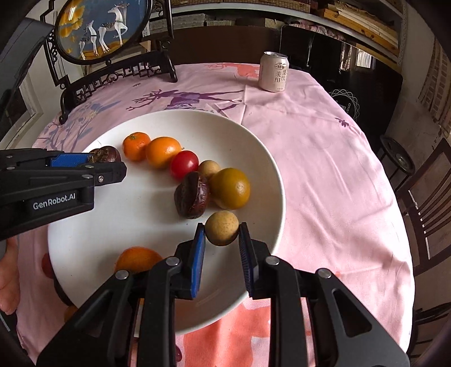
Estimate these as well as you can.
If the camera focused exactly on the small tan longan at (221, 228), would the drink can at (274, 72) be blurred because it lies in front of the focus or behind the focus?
behind the focus
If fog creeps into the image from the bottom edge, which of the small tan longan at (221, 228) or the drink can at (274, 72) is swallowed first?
the small tan longan
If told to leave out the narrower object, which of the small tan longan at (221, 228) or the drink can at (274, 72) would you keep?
the drink can
